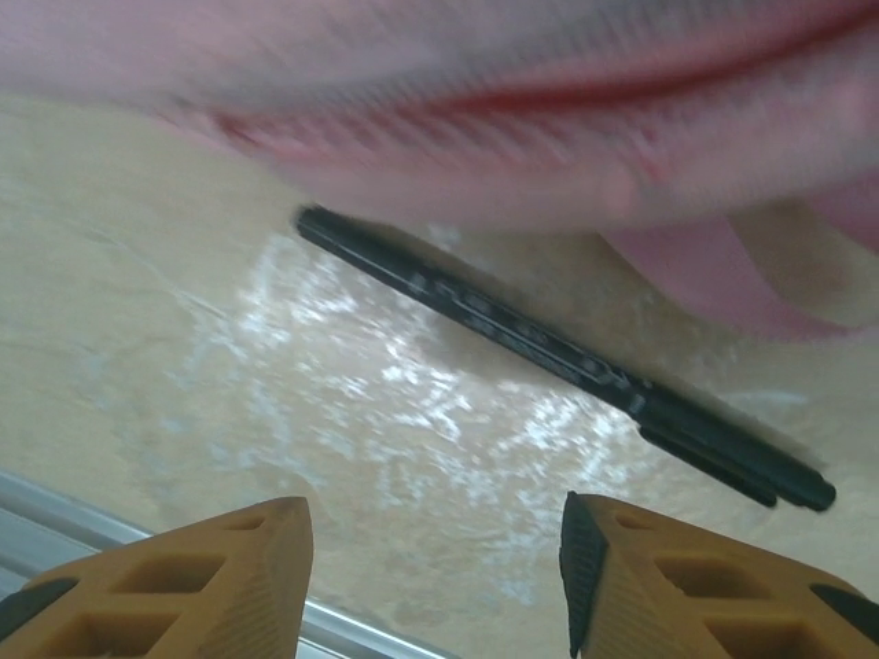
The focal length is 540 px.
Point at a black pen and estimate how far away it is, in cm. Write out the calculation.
Location: (551, 352)
Endpoints: (298, 211), (829, 508)
Size in the image = √((829 − 298)² + (508 − 211)²) = 608 px
Physical size ≈ 14.4 cm
Depth = focal length × physical size / size in the image = 540 × 14.4 / 608 = 12.8 cm
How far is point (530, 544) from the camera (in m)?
0.151
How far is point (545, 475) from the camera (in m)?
0.144
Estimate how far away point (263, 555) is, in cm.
7.1
